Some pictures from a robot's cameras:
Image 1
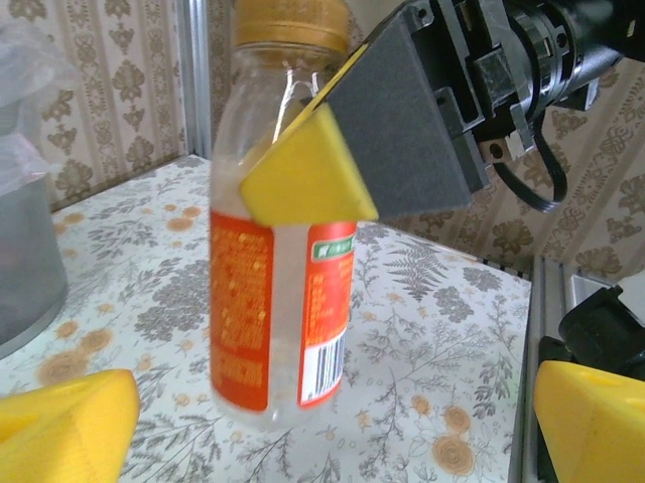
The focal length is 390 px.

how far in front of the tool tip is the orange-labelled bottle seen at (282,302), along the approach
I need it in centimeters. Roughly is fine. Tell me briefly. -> 4 centimetres along the approach axis.
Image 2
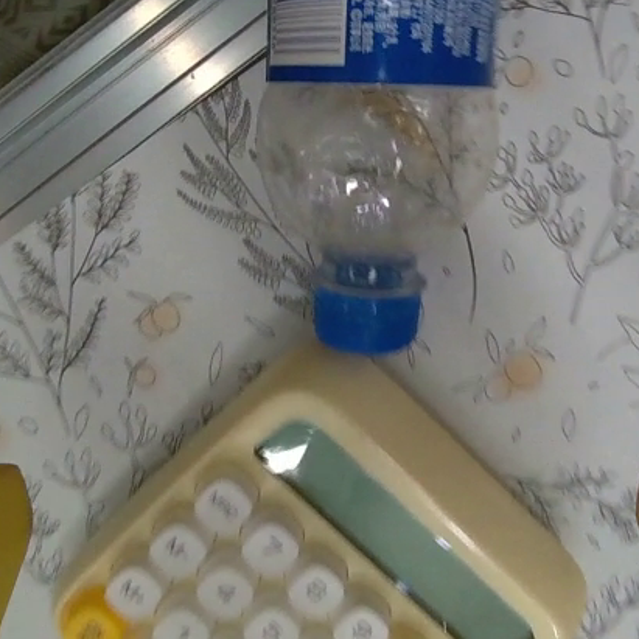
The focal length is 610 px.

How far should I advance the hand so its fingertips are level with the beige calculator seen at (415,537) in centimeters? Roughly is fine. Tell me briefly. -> 5 centimetres from the fingertips.
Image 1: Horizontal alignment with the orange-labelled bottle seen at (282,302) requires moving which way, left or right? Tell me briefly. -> Left!
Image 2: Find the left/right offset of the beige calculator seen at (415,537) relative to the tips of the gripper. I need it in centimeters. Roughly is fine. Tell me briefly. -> 3 centimetres right, more or less.
